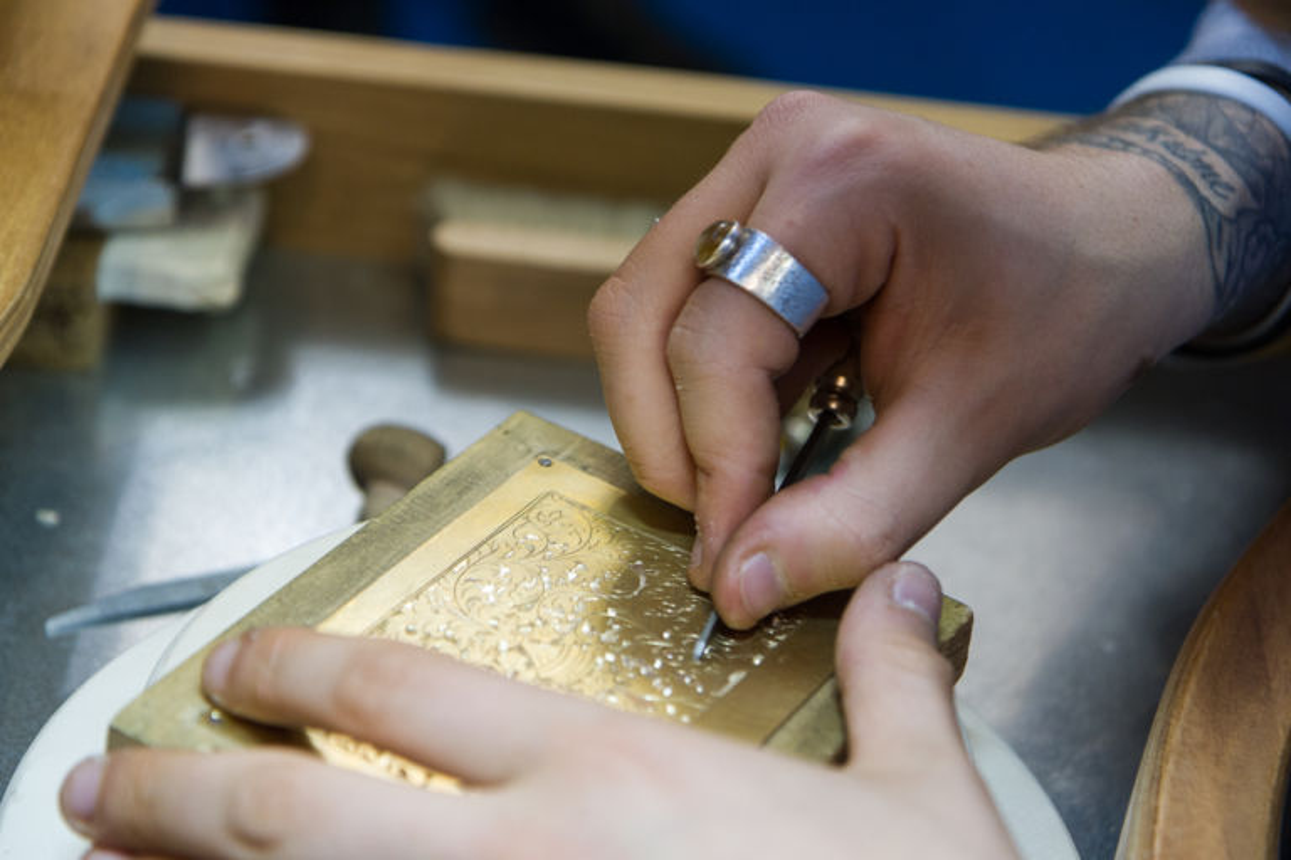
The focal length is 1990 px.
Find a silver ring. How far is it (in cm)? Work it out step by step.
Location: (762, 271)
Edge pixels: (703, 232), (821, 311)
Apparent size = sqrt((821 - 703)**2 + (311 - 232)**2) = 142 px
Actual size ~ 2.5 cm
Depth = focal length * actual size / apparent size = 1990 * 2.5 / 142 = 35.0 cm
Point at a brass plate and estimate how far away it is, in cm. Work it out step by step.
Location: (540, 610)
Edge pixels: (123, 711), (964, 610)
Apparent size = sqrt((964 - 123)**2 + (711 - 610)**2) = 847 px
Actual size ~ 14.1 cm
Depth = focal length * actual size / apparent size = 1990 * 14.1 / 847 = 33.1 cm
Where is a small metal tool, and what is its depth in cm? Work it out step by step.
Location: (372, 474)
Edge pixels: (46, 635), (436, 440)
Apparent size = sqrt((436 - 46)**2 + (635 - 440)**2) = 436 px
Actual size ~ 8.8 cm
Depth = focal length * actual size / apparent size = 1990 * 8.8 / 436 = 40.2 cm
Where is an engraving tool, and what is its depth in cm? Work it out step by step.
Location: (826, 419)
Edge pixels: (695, 657), (853, 348)
Apparent size = sqrt((853 - 695)**2 + (657 - 348)**2) = 347 px
Actual size ~ 6.4 cm
Depth = focal length * actual size / apparent size = 1990 * 6.4 / 347 = 36.7 cm
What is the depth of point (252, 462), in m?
0.434
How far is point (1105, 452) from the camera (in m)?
0.462
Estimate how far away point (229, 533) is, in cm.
41.5
